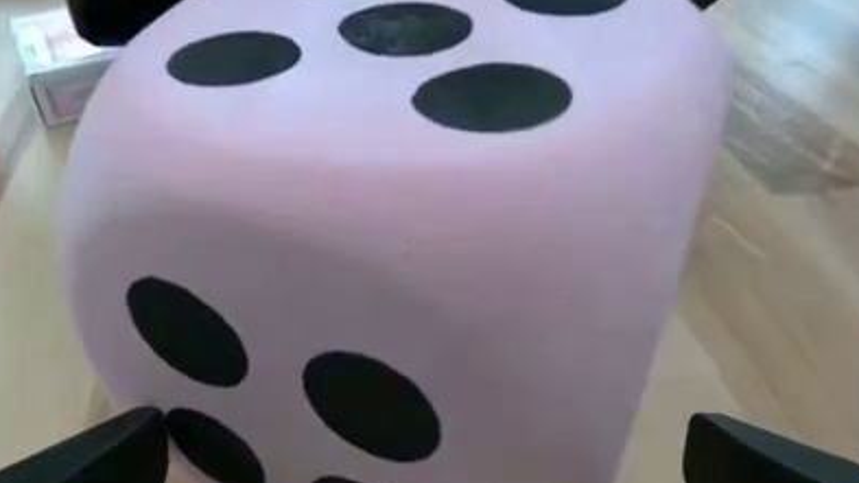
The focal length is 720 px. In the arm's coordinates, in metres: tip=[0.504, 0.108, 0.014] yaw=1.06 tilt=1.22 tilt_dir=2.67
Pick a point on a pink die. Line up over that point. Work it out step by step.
Pink die: pixel (390, 169)
Going straight down, the gripper lands at: (433, 437)
Offset right in the image: about -0.004 m
Offset up in the image: about -0.008 m, ignoring height (the point only appears above the landing spot because of the viewpoint)
Image right, in the arm's axes = (cos(yaw), sin(yaw)) = (cos(1.06), sin(1.06)) = (0.489, 0.872)
Image up, in the arm's axes = (-sin(yaw), cos(yaw)) = (-0.872, 0.489)
Move = offset right * image right + offset up * image up = -0.004 * (0.489, 0.872) + (-0.008) * (-0.872, 0.489) = (0.005, -0.007) m
Target = tip + move = (0.504, 0.108) + (0.005, -0.007) = (0.509, 0.101) m
Distance to move = sqrt(0.005^2 + (-0.007)^2) = 0.009 m
Lined up before the move (within 0.02 m)? 0.009 < 0.02, so yes
